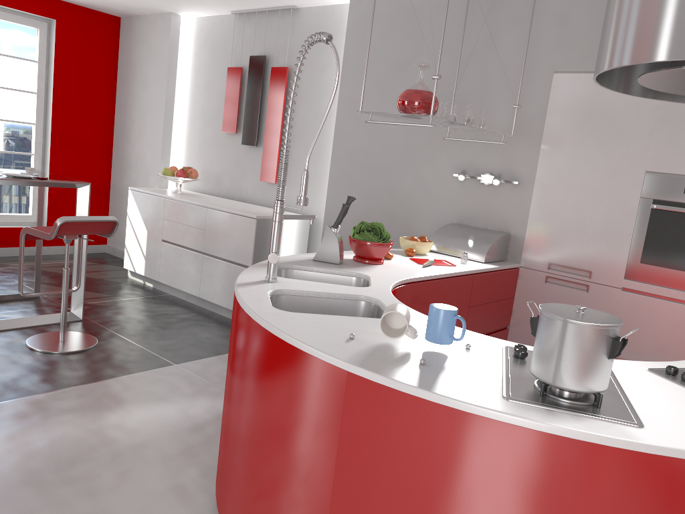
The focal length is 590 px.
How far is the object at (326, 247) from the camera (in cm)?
287.2
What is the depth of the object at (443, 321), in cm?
167.9
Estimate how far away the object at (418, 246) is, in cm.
354.4
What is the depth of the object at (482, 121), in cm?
349.7
